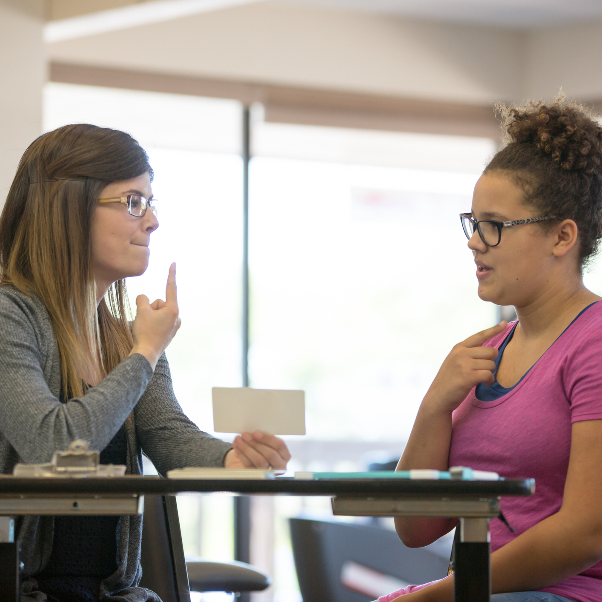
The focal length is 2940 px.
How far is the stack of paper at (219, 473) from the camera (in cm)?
398.5
